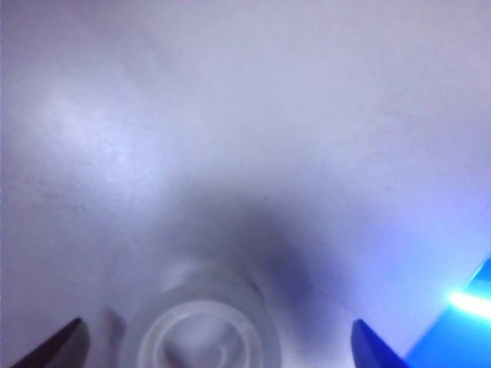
The spot at pixel (221, 286) appears at a camera distance of 11.9 centimetres.
The estimated distance from the spot at pixel (184, 184) to the tape at (201, 335) is 5.1 centimetres.
Relative to the camera, the tape at (201, 335) sits at a depth of 11.8 centimetres.
The distance between the lens and the spot at pixel (372, 159) is 12.5 centimetres.
The estimated depth of the spot at pixel (23, 242) from the camera is 11.4 centimetres.
